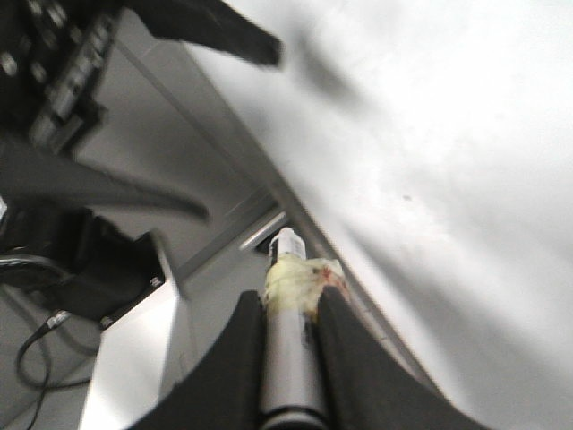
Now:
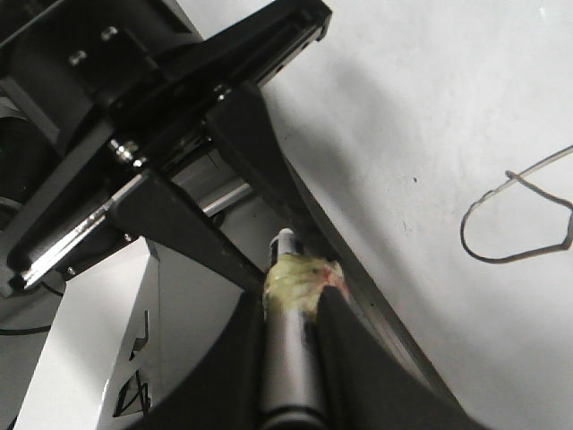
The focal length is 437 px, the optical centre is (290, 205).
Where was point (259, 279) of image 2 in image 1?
moved
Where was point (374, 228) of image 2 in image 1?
[376, 254]
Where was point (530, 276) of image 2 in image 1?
[541, 299]
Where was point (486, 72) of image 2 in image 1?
[458, 71]
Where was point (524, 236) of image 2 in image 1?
[526, 252]
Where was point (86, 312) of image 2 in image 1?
[123, 360]
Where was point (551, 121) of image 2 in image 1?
[535, 117]
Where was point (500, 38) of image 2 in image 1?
[467, 31]
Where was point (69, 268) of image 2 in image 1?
[104, 317]
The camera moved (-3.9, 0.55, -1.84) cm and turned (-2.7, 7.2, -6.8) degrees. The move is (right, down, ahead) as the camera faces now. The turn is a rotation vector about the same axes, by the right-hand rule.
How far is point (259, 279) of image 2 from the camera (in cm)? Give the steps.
In image 1: it moved, so can't triangulate
Depth by eye ≈ 16.2 cm
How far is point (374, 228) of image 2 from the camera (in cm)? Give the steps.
In image 1: (376, 254)
Lens distortion: small
With the camera's turn undone = (376, 254) rotated by (2.7, -7.2, 6.8) degrees = (315, 239)
Parallax in x = 315 - 374 = -59 px
Pixels from centre = 315 - 290 = 25 px
Depth = (focal length · move right - pixels from centre · move ahead) / parallax = (437 · (-3.9) - 25 · (-1.84)) / (-59) = (-1704.3 - (-46)) / (-59) = -1658.3 / (-59) = 28.1 cm
